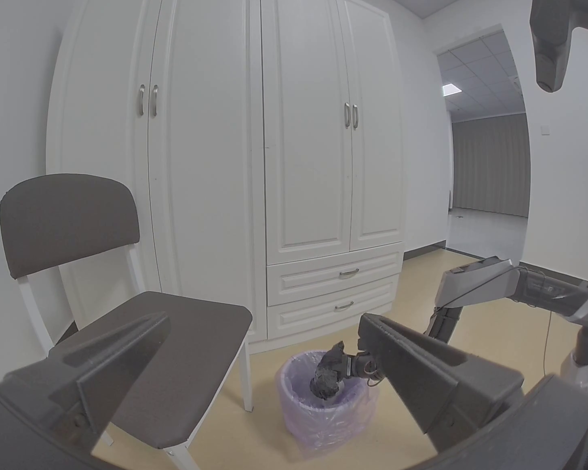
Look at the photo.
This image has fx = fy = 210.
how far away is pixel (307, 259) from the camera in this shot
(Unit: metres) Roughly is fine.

0.88 metres

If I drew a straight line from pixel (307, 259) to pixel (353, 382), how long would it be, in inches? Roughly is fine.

19 inches

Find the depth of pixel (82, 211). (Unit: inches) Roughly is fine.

13 inches

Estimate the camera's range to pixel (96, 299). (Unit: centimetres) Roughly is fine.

54 centimetres

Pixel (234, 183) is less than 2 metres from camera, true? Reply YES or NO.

YES

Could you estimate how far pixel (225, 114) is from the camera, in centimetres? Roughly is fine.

61 centimetres

